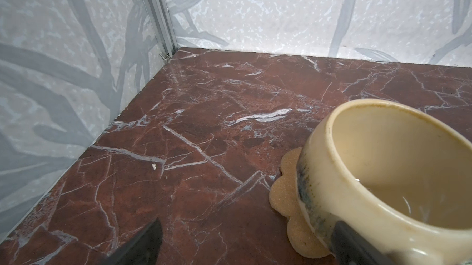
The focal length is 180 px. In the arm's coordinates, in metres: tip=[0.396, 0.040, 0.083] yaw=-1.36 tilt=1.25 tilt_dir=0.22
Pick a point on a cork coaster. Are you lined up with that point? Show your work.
Cork coaster: pixel (306, 244)
Spot straight below the gripper: (248, 264)
Offset right in the picture ≈ 0.049 m
Offset up in the picture ≈ 0.011 m
Picture right, in the arm's axes = (cos(yaw), sin(yaw)) = (cos(-1.36), sin(-1.36)) = (0.209, -0.978)
Picture up, in the arm's axes = (-sin(yaw), cos(yaw)) = (0.978, 0.209)
Move = offset right * picture right + offset up * picture up = 0.049 * (0.209, -0.978) + 0.011 * (0.978, 0.209) = (0.021, -0.046) m
Goal = tip + move = (0.396, 0.040) + (0.021, -0.046) = (0.417, -0.006) m
Length of the move = sqrt(0.021^2 + (-0.046)^2) = 0.051 m
Lined up (within 0.02 m)? 0.051 >= 0.02, so no
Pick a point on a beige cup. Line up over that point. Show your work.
Beige cup: pixel (392, 174)
Spot straight below the gripper: (248, 264)
Offset right in the picture ≈ 0.118 m
Offset up in the picture ≈ 0.046 m
Picture right, in the arm's axes = (cos(yaw), sin(yaw)) = (cos(-1.36), sin(-1.36)) = (0.209, -0.978)
Picture up, in the arm's axes = (-sin(yaw), cos(yaw)) = (0.978, 0.209)
Move = offset right * picture right + offset up * picture up = 0.118 * (0.209, -0.978) + 0.046 * (0.978, 0.209) = (0.070, -0.106) m
Goal = tip + move = (0.396, 0.040) + (0.070, -0.106) = (0.466, -0.066) m
Length of the move = sqrt(0.070^2 + (-0.106)^2) = 0.127 m
Lined up before moving (within 0.02 m)? 0.127 >= 0.02, so no
